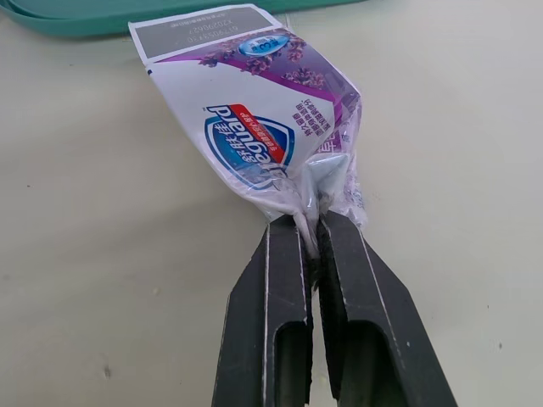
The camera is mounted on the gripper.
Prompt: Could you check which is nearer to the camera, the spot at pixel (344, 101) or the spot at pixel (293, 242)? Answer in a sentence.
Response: Between the spot at pixel (293, 242) and the spot at pixel (344, 101), the nearer to the camera turns out to be the spot at pixel (293, 242).

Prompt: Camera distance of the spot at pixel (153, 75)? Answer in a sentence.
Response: In this image, the depth of the spot at pixel (153, 75) is roughly 5.0 inches.

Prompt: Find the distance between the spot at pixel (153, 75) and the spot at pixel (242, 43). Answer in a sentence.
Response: The distance separating the spot at pixel (153, 75) and the spot at pixel (242, 43) is roughly 1.5 inches.

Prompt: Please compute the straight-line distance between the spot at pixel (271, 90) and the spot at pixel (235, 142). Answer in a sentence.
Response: The segment joining the spot at pixel (271, 90) and the spot at pixel (235, 142) has a length of 1.1 inches.

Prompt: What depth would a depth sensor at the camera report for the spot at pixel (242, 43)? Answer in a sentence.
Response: The spot at pixel (242, 43) is at a depth of 5.4 inches.

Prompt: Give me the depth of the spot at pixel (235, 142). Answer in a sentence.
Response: The camera's distance to the spot at pixel (235, 142) comes out to 4.4 inches.

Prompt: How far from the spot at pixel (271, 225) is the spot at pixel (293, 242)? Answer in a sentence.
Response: Going straight from the spot at pixel (293, 242) to the spot at pixel (271, 225) covers 0.5 inches.

